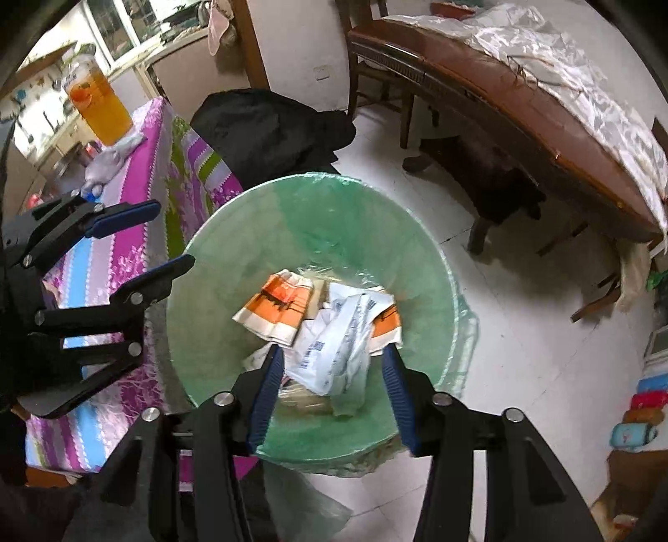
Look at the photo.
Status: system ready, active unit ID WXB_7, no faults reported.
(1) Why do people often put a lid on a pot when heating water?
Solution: A lid traps heat, so the water boils faster and uses less energy.
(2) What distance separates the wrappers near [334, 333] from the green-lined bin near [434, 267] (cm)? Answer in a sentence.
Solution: The distance from the wrappers near [334, 333] to the green-lined bin near [434, 267] is 12.5 cm.
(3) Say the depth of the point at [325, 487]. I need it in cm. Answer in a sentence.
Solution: The camera sees the point at [325, 487] at a depth of 70.1 cm.
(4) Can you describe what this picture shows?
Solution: Black gripper jaws with blue pads are held around a green-lined bin containing crumpled packaging, with a colourful cloth-covered table on the left and a dark wooden table on a white tiled floor to the right.
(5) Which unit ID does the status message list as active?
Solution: WXB_7
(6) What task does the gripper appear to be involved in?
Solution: Handling trash in a bin
